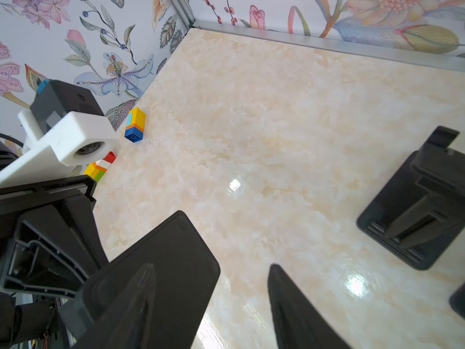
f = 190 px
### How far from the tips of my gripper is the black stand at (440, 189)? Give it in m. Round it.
0.18

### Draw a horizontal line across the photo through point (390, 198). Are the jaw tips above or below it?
below

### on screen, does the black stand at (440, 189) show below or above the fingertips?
above

